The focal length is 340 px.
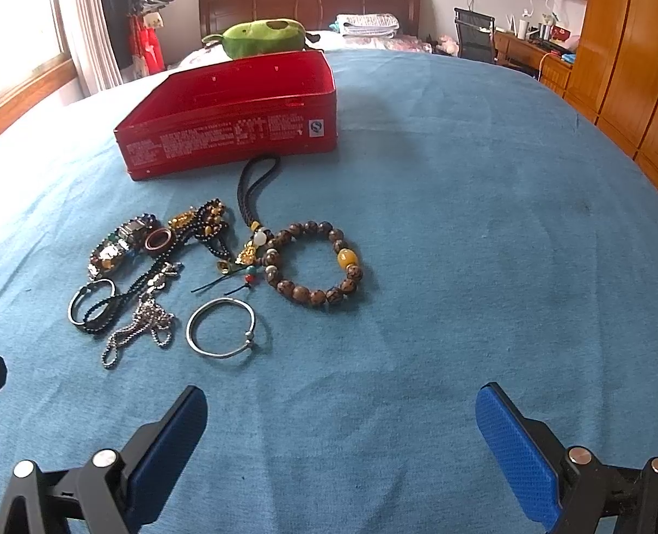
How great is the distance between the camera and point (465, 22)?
66.61 inches

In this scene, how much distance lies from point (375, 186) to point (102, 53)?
226.5 cm

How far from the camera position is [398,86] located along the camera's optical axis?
49.2 cm

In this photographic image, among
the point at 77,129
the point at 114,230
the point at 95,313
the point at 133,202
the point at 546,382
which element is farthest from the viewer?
the point at 77,129

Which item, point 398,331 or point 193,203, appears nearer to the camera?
point 398,331

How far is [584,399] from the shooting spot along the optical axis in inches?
6.27

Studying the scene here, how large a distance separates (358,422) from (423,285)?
105 mm

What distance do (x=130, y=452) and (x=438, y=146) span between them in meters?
0.386

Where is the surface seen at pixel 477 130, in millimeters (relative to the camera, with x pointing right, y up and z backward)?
(196, 186, -389)

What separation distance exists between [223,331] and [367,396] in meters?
0.099

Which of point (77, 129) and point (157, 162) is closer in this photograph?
point (157, 162)

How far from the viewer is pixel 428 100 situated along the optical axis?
455 millimetres

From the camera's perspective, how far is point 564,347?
0.186 m

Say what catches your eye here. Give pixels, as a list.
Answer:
- ball chain (140, 329)

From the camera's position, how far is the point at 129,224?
26.5 centimetres

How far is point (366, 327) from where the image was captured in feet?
0.673

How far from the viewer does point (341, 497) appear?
0.456 feet

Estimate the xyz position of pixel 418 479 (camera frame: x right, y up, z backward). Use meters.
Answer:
(0.046, -0.110, -0.143)
